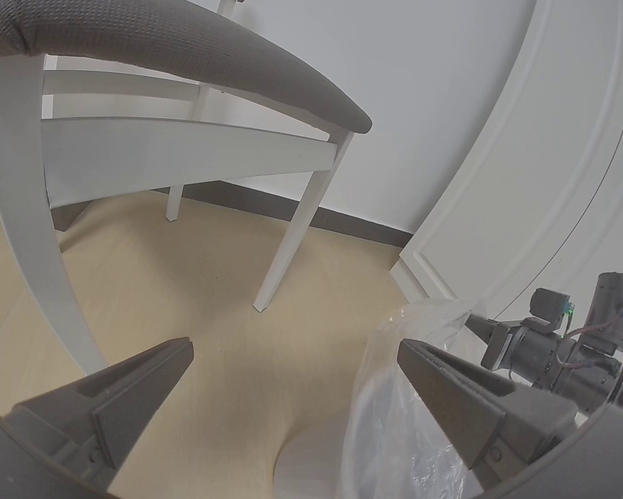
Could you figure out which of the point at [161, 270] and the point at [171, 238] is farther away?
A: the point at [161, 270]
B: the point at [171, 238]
B
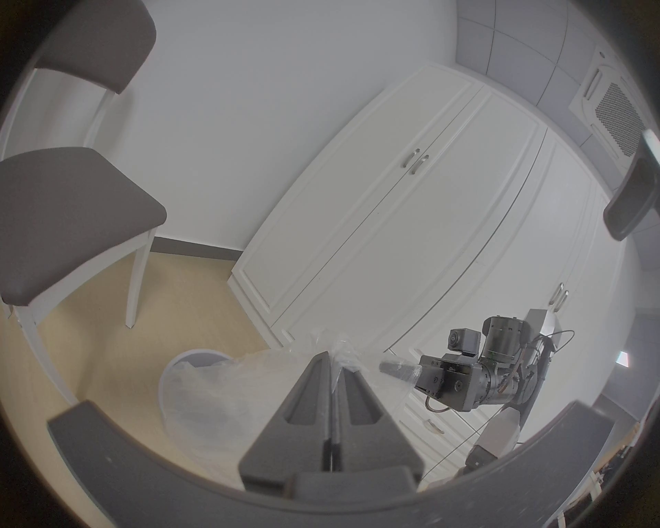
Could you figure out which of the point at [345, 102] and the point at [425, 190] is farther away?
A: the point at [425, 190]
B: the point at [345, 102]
B
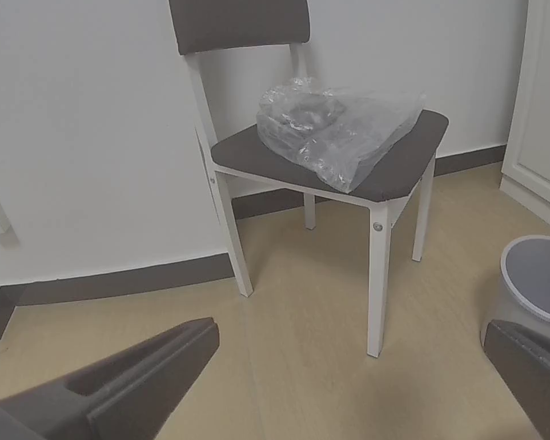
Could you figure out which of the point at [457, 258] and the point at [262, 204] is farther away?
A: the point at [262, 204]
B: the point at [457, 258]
A
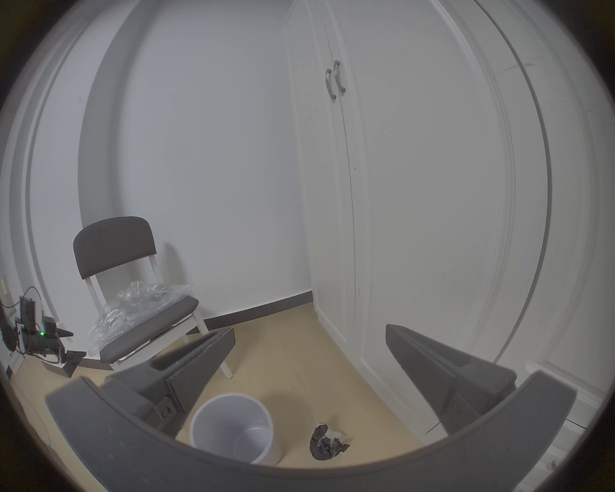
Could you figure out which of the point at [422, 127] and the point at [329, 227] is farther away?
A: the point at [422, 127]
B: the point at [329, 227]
B
